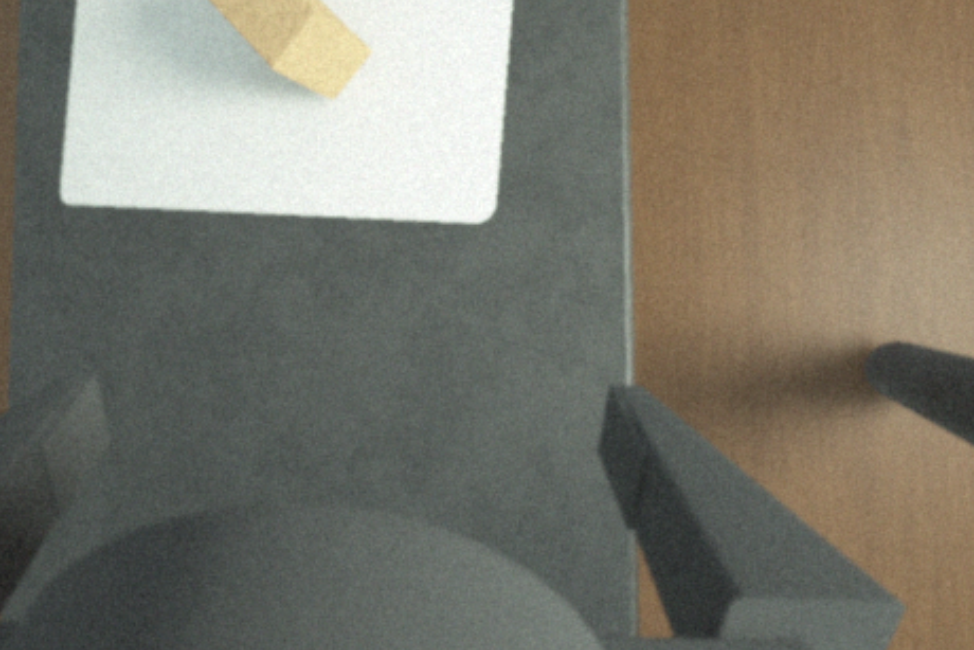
tool-frame up/down offset to the box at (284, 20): Up by 0.05 meters
the surface at (289, 159) offset left or right of the gripper: Left by 0.07 meters
side shift to align with the box: Left by 0.06 meters
TCP to the box along tool axis: 0.30 meters
